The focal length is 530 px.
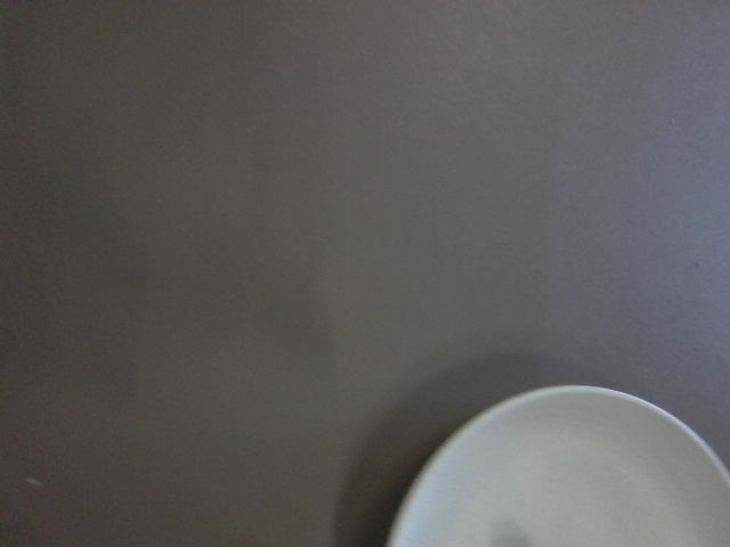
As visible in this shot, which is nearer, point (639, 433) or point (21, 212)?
point (21, 212)

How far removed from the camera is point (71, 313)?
221 mm

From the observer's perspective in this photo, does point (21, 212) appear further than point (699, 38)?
No

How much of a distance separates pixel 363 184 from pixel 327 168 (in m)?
0.018

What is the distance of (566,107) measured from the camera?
278 millimetres

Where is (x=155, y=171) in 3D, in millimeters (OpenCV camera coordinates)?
(-92, -46, 233)

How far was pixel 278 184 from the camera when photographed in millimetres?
244

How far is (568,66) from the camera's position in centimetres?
27.9

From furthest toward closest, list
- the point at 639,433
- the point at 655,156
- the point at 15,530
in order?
the point at 655,156
the point at 639,433
the point at 15,530

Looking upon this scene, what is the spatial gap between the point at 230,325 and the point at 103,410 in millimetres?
62

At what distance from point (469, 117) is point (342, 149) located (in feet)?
0.222

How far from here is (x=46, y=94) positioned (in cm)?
22.5

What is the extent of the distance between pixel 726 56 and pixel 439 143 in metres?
0.184

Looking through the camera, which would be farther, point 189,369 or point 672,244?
point 672,244

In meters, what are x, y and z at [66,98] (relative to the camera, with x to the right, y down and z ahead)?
(-0.127, -0.076, 0.226)

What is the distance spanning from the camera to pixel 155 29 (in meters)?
0.237

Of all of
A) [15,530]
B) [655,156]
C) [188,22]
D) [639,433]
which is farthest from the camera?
[655,156]

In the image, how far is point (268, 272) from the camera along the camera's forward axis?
240 mm

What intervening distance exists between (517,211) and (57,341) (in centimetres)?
21.9

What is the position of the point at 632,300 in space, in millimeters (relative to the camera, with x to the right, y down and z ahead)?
(142, 13, 282)

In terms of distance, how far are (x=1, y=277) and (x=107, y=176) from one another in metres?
0.059

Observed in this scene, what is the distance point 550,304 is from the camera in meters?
0.271

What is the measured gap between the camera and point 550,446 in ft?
0.845
